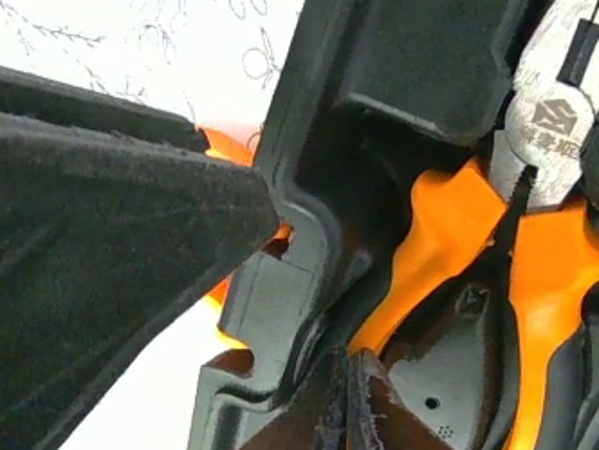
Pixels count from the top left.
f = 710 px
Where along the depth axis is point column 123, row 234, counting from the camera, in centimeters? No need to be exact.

~10 centimeters

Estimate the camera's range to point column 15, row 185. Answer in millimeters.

~82 millimeters

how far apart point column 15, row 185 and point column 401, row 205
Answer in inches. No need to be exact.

~3 inches

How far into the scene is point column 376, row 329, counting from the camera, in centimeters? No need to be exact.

~14 centimeters

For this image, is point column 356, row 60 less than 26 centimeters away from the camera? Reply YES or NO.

YES

